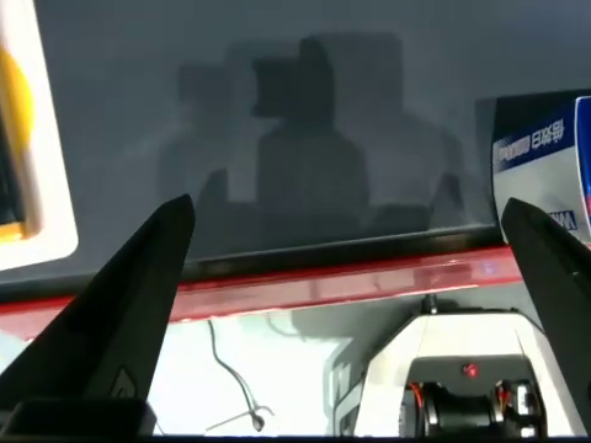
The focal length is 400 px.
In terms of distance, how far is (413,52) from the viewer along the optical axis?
0.584ft

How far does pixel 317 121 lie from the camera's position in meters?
0.179

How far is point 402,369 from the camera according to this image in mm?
795

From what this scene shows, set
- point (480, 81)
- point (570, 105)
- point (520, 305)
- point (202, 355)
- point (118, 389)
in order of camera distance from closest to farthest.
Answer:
point (118, 389) → point (570, 105) → point (480, 81) → point (520, 305) → point (202, 355)

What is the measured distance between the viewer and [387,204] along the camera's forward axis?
173 millimetres

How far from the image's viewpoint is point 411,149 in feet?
0.570

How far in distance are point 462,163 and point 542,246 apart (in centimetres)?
8.1

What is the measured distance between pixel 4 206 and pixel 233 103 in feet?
0.348

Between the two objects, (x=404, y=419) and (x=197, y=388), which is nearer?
(x=404, y=419)

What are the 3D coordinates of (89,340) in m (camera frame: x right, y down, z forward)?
(-0.039, 0.023, 0.079)

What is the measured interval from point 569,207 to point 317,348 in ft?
3.199

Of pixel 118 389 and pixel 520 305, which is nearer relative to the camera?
pixel 118 389

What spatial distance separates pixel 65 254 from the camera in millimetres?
181

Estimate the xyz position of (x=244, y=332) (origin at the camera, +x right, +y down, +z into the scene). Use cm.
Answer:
(-12.6, 28.7, 103.8)

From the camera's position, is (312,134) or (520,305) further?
(520,305)

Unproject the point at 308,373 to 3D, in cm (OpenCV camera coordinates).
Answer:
(3.9, 39.8, 104.3)

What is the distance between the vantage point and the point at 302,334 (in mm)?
1034

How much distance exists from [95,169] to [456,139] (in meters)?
0.161

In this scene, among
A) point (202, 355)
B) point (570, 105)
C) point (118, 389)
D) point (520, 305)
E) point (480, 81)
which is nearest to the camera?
point (118, 389)

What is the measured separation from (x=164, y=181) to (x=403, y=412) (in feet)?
2.680

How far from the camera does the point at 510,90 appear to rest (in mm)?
172

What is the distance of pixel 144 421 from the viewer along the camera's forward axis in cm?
6.2

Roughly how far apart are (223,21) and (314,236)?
10.7cm
